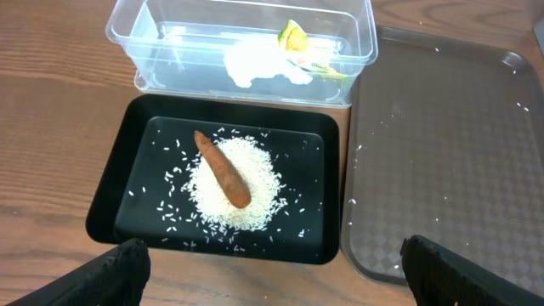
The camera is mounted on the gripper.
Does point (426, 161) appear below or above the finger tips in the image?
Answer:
above
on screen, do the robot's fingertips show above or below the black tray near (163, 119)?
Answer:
below
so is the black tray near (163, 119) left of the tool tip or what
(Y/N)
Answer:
Y
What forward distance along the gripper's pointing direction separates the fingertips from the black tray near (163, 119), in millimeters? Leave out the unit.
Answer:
296
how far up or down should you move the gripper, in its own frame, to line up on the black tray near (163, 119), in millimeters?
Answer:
down: 55
